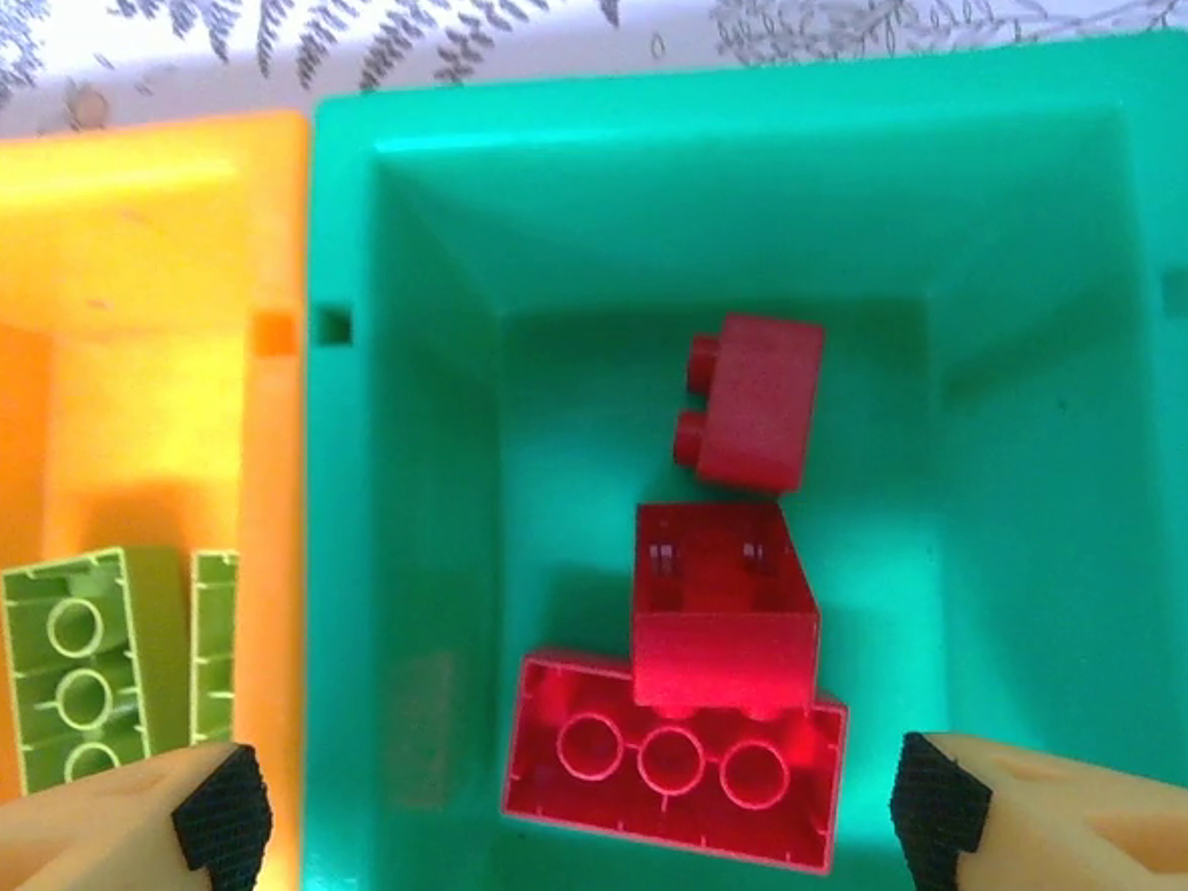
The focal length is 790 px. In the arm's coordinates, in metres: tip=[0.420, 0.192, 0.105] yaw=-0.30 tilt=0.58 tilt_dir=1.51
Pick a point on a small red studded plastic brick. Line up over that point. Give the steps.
Small red studded plastic brick: at (722, 602)
Going straight down, the gripper lands at: (625, 693)
Offset right in the image ~ 0.020 m
Offset up in the image ~ 0.018 m
Image right, in the arm's axes = (cos(yaw), sin(yaw)) = (cos(-0.30), sin(-0.30)) = (0.955, -0.296)
Image up, in the arm's axes = (-sin(yaw), cos(yaw)) = (0.296, 0.955)
Move = offset right * image right + offset up * image up = 0.020 * (0.955, -0.296) + 0.018 * (0.296, 0.955) = (0.024, 0.011) m
New position = tip + move = (0.420, 0.192) + (0.024, 0.011) = (0.444, 0.203) m
Distance to move = sqrt(0.024**2 + 0.011**2) = 0.026 m
Lined up already (within 0.02 m)? 0.026 >= 0.02, so no
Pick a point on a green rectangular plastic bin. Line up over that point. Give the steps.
Green rectangular plastic bin: at (987, 220)
Going straight down, the gripper lands at: (625, 693)
Offset right in the image ~ 0.066 m
Offset up in the image ~ 0.081 m
Image right, in the arm's axes = (cos(yaw), sin(yaw)) = (cos(-0.30), sin(-0.30)) = (0.955, -0.296)
Image up, in the arm's axes = (-sin(yaw), cos(yaw)) = (0.296, 0.955)
Move = offset right * image right + offset up * image up = 0.066 * (0.955, -0.296) + 0.081 * (0.296, 0.955) = (0.087, 0.058) m
New position = tip + move = (0.420, 0.192) + (0.087, 0.058) = (0.507, 0.250) m
Distance to move = sqrt(0.087**2 + 0.058**2) = 0.105 m
Lined up already (within 0.02 m)? 0.105 >= 0.02, so no
